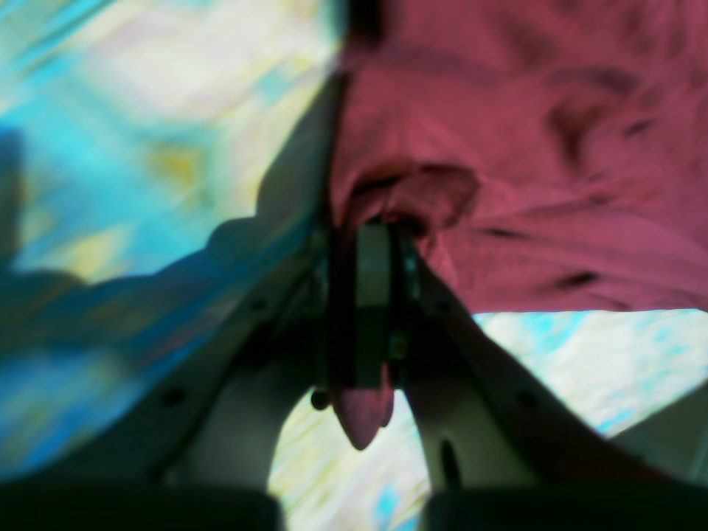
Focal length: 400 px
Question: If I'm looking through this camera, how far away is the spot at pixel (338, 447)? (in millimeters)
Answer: 157

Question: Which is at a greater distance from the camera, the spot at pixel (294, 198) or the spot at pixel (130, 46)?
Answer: spot at pixel (294, 198)

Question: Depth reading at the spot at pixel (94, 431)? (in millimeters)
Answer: 109

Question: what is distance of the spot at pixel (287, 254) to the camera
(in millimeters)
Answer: 124

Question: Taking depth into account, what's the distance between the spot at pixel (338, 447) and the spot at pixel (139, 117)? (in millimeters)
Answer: 130

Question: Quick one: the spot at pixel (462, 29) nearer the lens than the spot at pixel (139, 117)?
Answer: Nope

